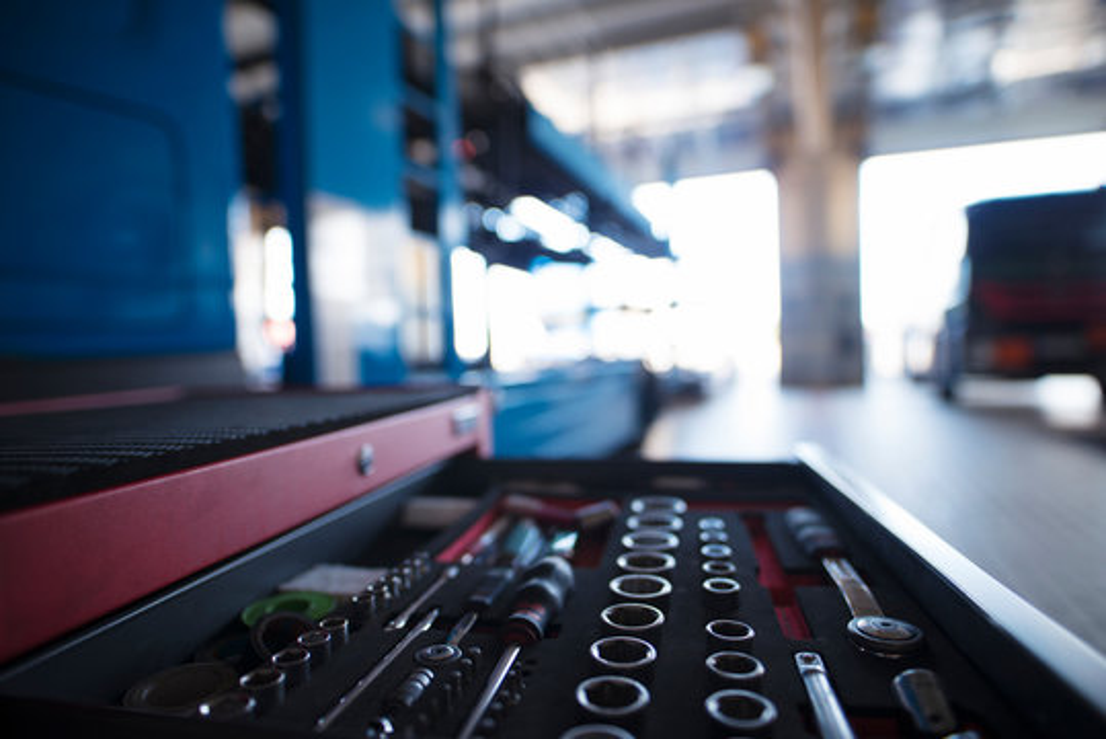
Seen from the camera, the ratchet wrench at [852, 590] lies at a depth of 54cm.
Comparing how far the black tool handle at [538, 600] and the silver socket rim at [612, 684] are from the camera, the farther is the black tool handle.
The depth of the chrome wrench head at [885, 635] is 45cm.
The surface at [204, 512] appears at a camera distance of 49cm.
The surface at [175, 499] has a depth from the camera of 47cm.
The picture puts the surface at [179, 538] at a depth of 47cm.
The distance between the lens and the surface at [97, 522] is 42cm.
